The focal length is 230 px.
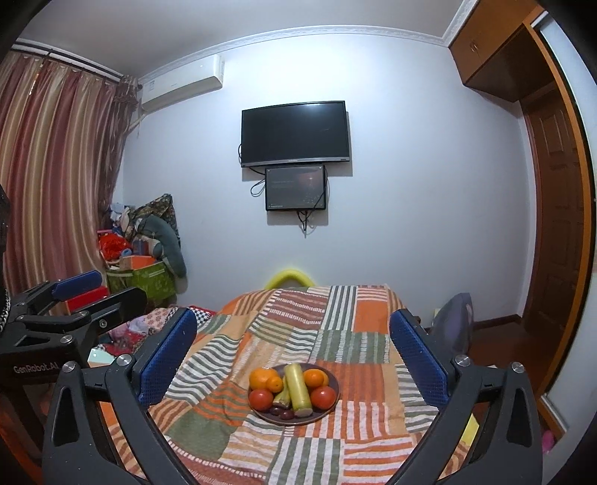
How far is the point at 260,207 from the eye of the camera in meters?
1.546

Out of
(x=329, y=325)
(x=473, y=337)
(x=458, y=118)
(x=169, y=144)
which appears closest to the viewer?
(x=329, y=325)

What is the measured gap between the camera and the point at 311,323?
0.703 metres

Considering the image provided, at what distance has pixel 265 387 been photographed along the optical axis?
0.394m

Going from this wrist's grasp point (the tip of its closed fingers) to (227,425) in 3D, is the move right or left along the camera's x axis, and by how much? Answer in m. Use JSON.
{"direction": "left", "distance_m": 0.117}

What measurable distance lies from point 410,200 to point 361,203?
34.4 centimetres

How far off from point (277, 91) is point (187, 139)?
2.609ft

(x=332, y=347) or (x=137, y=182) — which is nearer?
(x=332, y=347)

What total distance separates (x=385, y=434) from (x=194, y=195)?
5.807 ft

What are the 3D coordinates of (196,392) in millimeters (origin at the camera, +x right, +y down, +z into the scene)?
(-198, 304, 385)

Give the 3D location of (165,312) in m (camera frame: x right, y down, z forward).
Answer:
(-0.665, 0.344, 1.060)

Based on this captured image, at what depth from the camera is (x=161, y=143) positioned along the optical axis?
1618 millimetres

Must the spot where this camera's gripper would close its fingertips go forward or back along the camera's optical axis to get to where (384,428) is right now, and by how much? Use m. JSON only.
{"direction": "forward", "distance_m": 0.163}

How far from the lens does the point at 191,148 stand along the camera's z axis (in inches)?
62.00

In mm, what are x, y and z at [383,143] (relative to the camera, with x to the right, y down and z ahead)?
(609, -692, 1335)

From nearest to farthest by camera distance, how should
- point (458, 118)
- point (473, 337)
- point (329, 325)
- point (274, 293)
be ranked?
point (329, 325) < point (274, 293) < point (458, 118) < point (473, 337)

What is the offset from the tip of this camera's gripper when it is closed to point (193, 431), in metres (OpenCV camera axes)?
(-0.176, 0.289, 0.155)

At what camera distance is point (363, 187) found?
4.614ft

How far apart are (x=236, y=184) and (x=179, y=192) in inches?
19.95

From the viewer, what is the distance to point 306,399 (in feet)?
1.158

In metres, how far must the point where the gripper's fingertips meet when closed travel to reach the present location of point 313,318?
0.632

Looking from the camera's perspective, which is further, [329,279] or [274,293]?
[329,279]

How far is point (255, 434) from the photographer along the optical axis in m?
0.297

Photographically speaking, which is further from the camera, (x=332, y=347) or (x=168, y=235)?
(x=168, y=235)

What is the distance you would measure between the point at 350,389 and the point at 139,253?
1.600 metres

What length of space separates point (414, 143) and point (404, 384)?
1466mm

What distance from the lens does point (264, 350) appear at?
572mm
